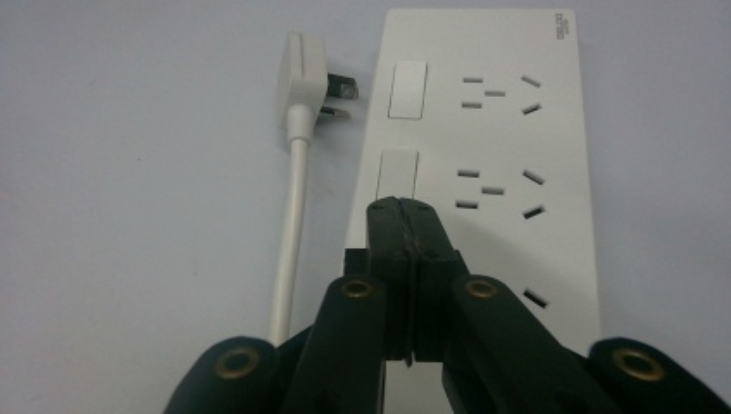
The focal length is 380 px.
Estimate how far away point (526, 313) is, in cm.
6.4
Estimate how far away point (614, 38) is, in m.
0.183
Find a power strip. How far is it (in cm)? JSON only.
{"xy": [476, 145], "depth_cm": 14.4}
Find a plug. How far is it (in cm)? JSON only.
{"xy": [307, 83], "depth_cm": 15.5}
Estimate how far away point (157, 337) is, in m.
0.158
